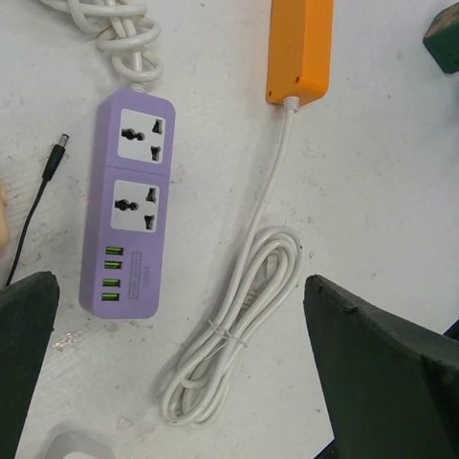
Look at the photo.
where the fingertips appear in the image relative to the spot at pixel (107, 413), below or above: Above
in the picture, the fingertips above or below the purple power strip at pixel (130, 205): Below
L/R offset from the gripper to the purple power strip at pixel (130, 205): Left by 4.0 cm
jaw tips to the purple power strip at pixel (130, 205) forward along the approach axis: 11.7 cm
